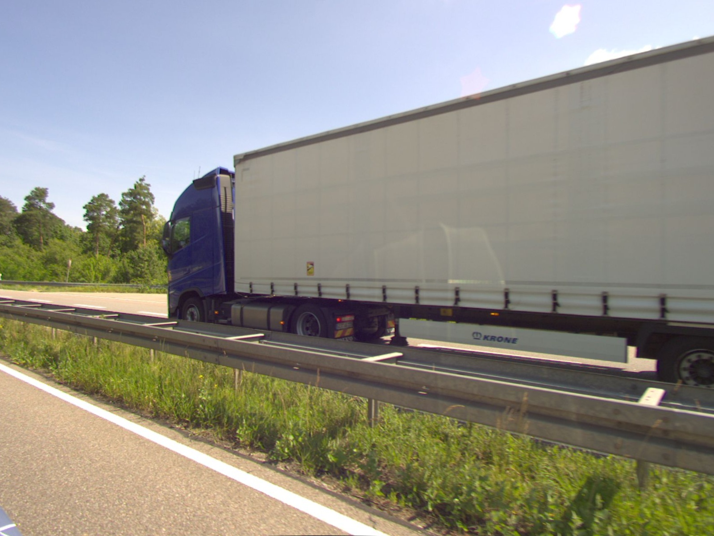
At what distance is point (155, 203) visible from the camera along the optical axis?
73.9 meters

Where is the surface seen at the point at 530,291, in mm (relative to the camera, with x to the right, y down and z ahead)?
(2284, 294, 6079)

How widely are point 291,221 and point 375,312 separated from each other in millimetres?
2701

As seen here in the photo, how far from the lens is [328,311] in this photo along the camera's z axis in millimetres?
10071

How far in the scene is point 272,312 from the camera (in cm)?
921

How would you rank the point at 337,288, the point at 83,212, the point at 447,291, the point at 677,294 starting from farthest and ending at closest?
the point at 83,212 > the point at 337,288 > the point at 447,291 > the point at 677,294

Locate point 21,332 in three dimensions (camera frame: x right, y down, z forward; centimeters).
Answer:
(-732, 137, 921)

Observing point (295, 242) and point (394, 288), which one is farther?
point (295, 242)

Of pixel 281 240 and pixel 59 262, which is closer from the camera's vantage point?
pixel 281 240

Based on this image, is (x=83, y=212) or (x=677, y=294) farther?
(x=83, y=212)

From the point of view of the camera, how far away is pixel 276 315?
904 centimetres

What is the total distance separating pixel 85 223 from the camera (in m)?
74.8

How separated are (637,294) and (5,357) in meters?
10.4

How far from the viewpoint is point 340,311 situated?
8900 mm

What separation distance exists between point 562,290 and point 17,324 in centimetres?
1040

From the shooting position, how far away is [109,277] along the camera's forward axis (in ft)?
121

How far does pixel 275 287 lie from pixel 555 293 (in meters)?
5.11

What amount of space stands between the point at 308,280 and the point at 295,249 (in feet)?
3.30

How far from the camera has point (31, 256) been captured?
7379 centimetres

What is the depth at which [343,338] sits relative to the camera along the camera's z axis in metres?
7.89

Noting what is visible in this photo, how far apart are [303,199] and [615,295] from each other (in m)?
6.68

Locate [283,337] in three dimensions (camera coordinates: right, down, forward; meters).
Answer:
(-1.46, 1.33, 8.64)

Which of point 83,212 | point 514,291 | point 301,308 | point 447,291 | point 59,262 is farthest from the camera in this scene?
point 83,212
